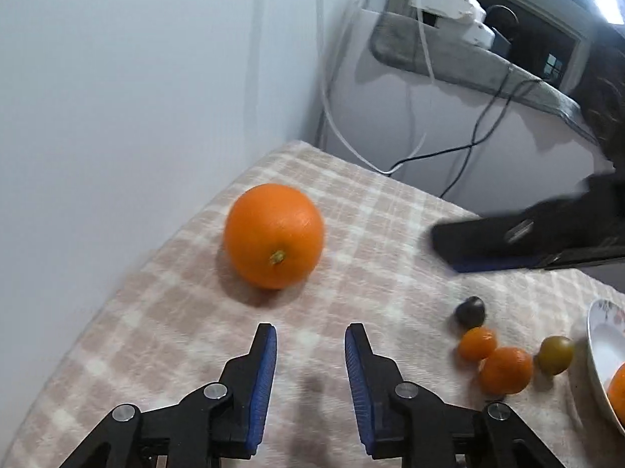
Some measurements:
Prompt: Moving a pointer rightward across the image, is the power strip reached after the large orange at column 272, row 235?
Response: Yes.

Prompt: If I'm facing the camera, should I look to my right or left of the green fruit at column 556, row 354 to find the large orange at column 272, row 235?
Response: Right.

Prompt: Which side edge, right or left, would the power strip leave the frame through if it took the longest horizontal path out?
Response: Left.

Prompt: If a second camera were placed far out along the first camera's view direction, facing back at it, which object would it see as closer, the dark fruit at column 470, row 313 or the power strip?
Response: The power strip.

